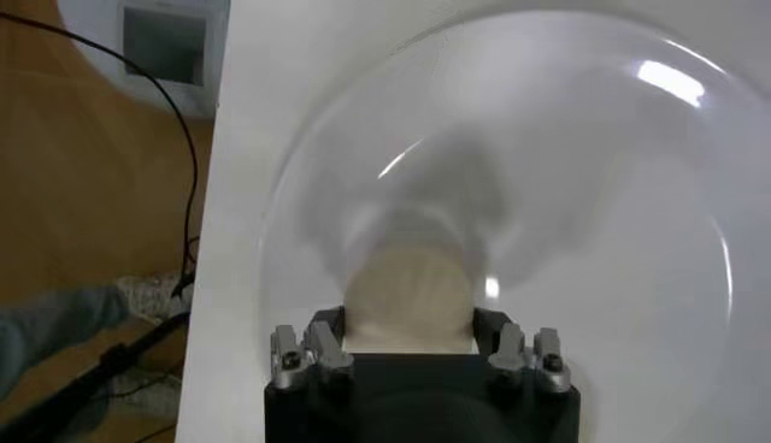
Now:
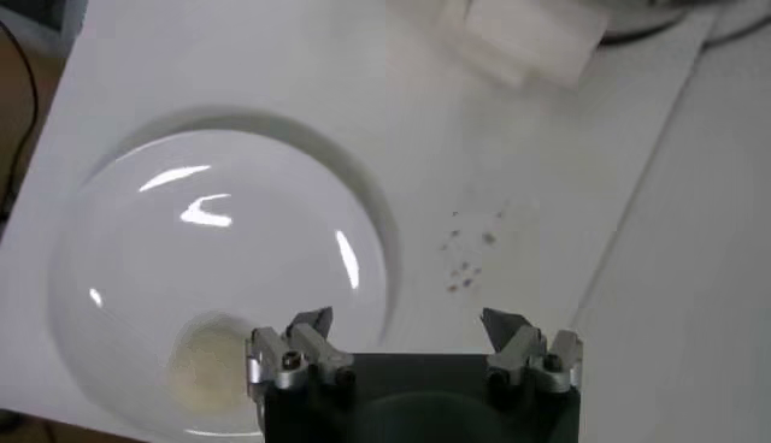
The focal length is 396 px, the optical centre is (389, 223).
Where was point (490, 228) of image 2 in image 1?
out of view
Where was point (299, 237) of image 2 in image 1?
[618, 191]
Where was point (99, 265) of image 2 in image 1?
[319, 294]
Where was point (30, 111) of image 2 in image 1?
[191, 173]
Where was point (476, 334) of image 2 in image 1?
out of view
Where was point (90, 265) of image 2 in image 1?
[308, 296]
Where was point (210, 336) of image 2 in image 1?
hidden
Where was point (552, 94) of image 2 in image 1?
out of view
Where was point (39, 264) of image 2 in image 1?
[242, 306]
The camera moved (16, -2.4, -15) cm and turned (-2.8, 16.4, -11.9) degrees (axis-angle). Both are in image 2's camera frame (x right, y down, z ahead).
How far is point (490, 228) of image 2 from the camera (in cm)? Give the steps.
Match in image 1: out of view, so can't triangulate
Depth by eye ≈ 44.8 cm
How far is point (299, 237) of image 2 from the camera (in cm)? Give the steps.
Match in image 1: (618, 191)
Lens distortion: small
Corrected for the turn = (618, 191) rotated by (2.8, -16.4, 11.9) degrees = (489, 208)
Disparity in x = 489 - 299 = 190 px
Pixels from centre = 489 - 389 = 100 px
Depth = (focal length × move right - pixels from centre × move ahead) / disparity = (396 × 16 - 100 × (-15)) / 190 = (6336 - (-1500)) / 190 = 7836 / 190 = 41.2 cm
